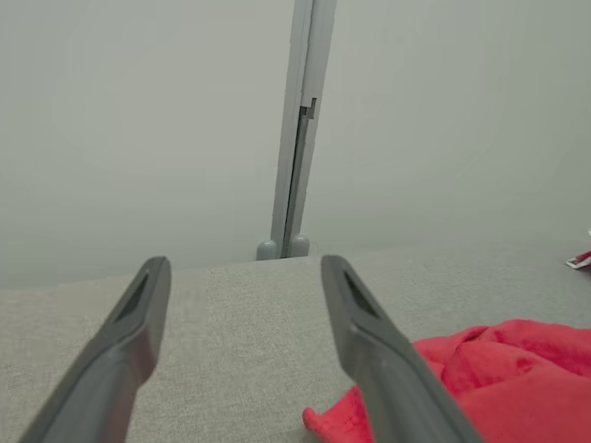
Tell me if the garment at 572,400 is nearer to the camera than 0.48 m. Yes
